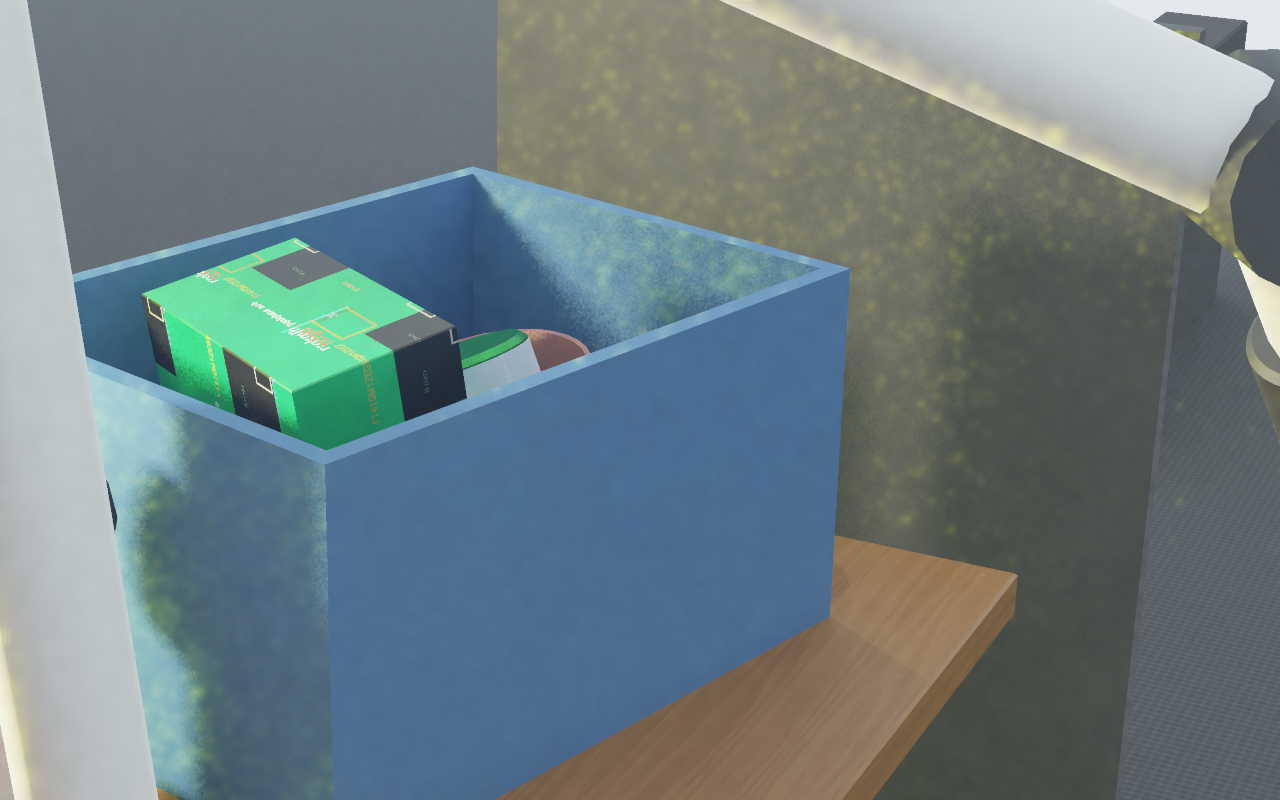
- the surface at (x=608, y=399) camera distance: 120.6 cm.
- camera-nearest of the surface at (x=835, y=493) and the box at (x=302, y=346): The box at (x=302, y=346).
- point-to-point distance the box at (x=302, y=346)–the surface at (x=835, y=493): 35.2 cm.
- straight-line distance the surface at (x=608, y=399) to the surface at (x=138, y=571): 25.1 cm.
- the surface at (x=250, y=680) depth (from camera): 114.2 cm.
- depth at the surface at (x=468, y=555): 115.3 cm.
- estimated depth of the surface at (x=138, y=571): 118.1 cm.
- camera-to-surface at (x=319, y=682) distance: 110.6 cm.
